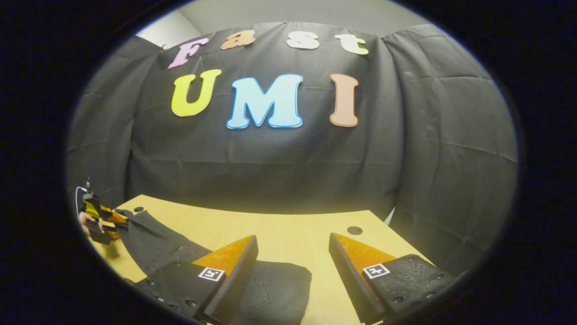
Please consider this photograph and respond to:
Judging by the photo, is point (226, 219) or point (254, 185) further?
point (254, 185)

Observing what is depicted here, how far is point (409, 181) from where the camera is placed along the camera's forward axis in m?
0.596

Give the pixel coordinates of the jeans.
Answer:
[272, 295]

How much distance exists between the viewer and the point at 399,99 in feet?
2.073

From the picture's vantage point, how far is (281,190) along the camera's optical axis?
24.84 inches

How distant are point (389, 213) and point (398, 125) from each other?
576mm

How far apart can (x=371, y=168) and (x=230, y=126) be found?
69.9 centimetres

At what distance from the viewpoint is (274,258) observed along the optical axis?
299 mm

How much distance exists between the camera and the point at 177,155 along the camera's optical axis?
23.08 inches

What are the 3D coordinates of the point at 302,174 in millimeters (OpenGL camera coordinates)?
(58, -55, -636)

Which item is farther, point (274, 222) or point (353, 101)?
point (353, 101)

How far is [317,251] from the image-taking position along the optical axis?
0.335 metres

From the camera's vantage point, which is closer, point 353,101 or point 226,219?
point 226,219

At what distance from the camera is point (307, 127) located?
0.610m

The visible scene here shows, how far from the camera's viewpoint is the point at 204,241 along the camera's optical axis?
32.3cm

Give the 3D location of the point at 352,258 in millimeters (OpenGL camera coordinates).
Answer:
(46, -78, -81)

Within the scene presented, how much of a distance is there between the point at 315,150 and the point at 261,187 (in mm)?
288

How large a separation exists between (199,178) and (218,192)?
11.5 cm
